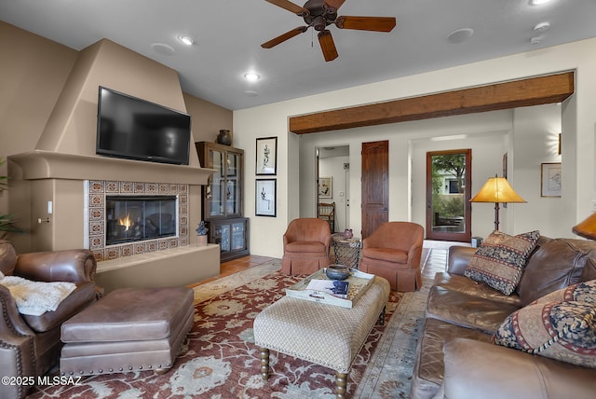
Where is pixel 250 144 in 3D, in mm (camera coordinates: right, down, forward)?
(-908, -1051, 5285)

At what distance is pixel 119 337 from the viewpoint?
5.43ft

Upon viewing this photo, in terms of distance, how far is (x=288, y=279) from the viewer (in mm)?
3719

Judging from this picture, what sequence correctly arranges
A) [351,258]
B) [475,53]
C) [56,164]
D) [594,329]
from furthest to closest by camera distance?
1. [351,258]
2. [475,53]
3. [56,164]
4. [594,329]

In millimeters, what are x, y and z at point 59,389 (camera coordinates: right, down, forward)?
(-1414, 1122, 1621)

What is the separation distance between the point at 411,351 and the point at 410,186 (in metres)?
4.29

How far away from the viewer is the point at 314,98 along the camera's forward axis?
184 inches

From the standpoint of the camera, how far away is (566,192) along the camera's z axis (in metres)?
3.22

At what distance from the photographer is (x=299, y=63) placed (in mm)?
3564

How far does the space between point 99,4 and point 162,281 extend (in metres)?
2.83

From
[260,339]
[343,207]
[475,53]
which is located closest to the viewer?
[260,339]

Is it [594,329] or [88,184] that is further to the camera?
[88,184]

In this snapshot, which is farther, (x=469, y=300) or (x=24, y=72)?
(x=24, y=72)

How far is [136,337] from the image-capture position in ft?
5.48

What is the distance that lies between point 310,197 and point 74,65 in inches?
188

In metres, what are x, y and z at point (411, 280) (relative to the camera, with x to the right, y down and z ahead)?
(1.34, 0.95, 3.25)

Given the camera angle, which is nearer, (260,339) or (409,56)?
(260,339)

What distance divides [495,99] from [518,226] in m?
2.08

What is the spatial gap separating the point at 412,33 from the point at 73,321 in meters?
3.78

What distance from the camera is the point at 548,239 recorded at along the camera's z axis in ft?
6.82

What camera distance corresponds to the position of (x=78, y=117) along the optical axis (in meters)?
2.81

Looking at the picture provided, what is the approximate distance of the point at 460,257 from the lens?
2.47 m

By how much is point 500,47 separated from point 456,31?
0.72m
